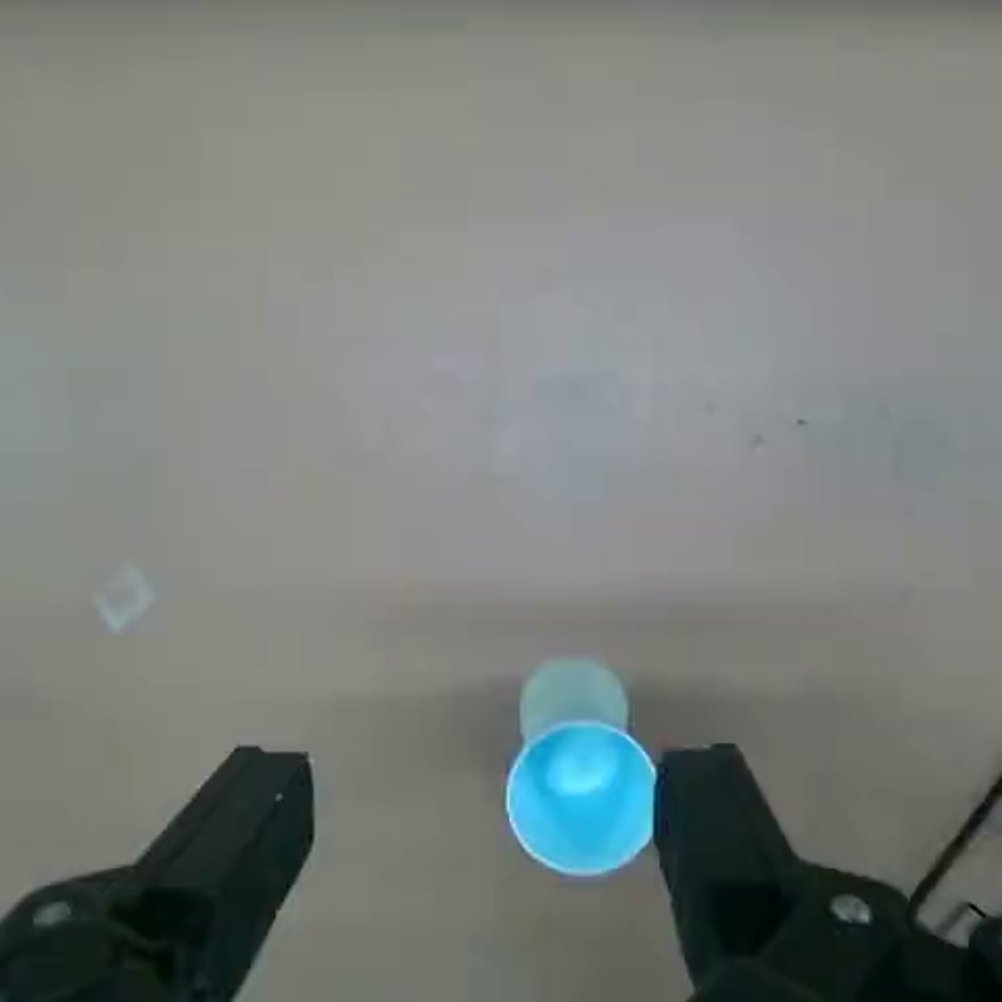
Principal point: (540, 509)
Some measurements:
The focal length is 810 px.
Input: x, y, z in mm of the small pale scrap relative to the camera (x right, y down, z forward)?
Output: (-296, 63, 570)
